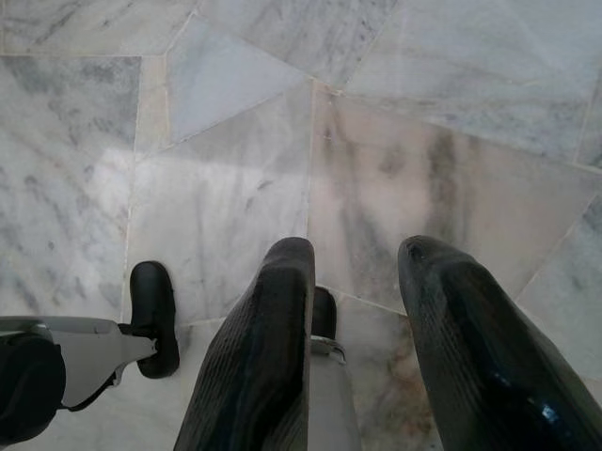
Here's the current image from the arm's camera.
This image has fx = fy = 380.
Prompt: What's the depth to pixel x=189, y=69?
Response: Approx. 26.5 inches

Prompt: Compute the depth of pixel x=34, y=225 in camera coordinates.
Response: Approx. 27.1 inches

Prompt: Depth reading at pixel x=123, y=28?
Response: Approx. 27.0 inches

Prompt: If I'm looking through this camera, how far away is pixel x=400, y=386?
Response: Approx. 24.7 inches

Prompt: How far back from the lens is pixel x=83, y=162?
Response: Approx. 26.9 inches

Prompt: Estimate the real-world distance between pixel x=189, y=69 and pixel x=400, y=386.
Response: Approx. 25.7 inches

Prompt: Pixel x=123, y=28 and pixel x=365, y=73: distance?
Response: Approx. 17.4 inches

